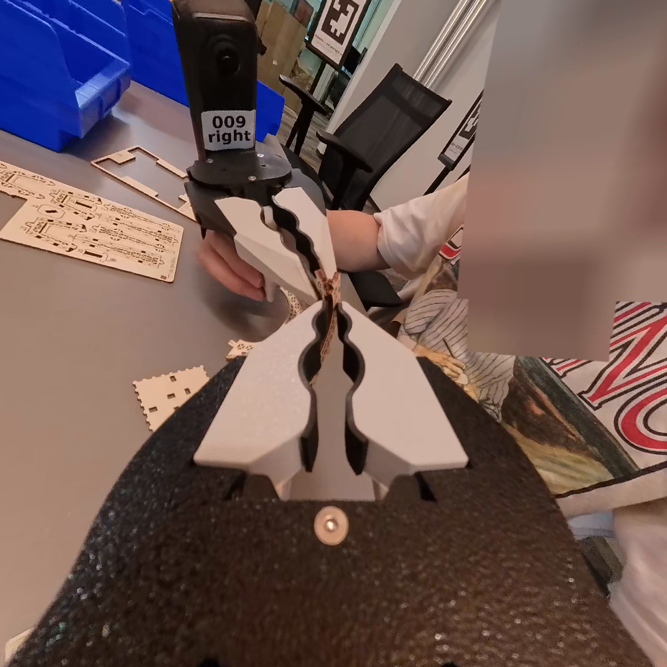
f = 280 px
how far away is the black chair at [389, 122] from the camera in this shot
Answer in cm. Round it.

Approx. 119 centimeters.

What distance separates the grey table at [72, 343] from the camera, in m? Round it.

Approx. 0.18 meters.

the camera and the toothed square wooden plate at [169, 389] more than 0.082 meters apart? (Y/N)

Y.

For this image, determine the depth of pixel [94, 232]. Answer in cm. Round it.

Approx. 24 centimeters.

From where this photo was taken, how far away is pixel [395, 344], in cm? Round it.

Approx. 10 centimeters.

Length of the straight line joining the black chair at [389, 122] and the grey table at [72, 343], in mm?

Approx. 1413 millimeters.

